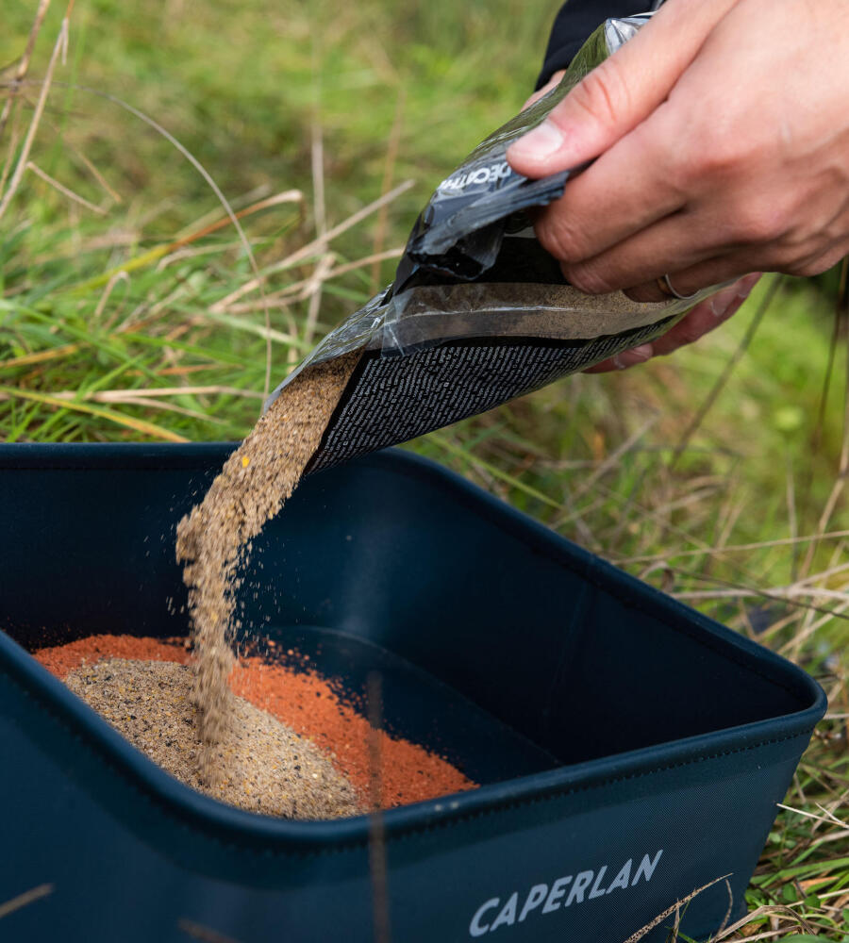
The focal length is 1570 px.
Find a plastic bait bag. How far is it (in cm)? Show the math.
Position in the image: (478, 300)
Opposite edges: (312, 470), (648, 13)
Apparent size = sqrt((648 - 312)^2 + (470 - 13)^2) = 567 px
Physical size ≈ 22.0 cm
Distance = focal length * physical size / apparent size = 1570 * 22.0 / 567 = 60.9 cm
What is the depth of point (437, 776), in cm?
70.9
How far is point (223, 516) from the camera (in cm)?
64.3
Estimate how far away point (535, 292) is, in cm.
60.6
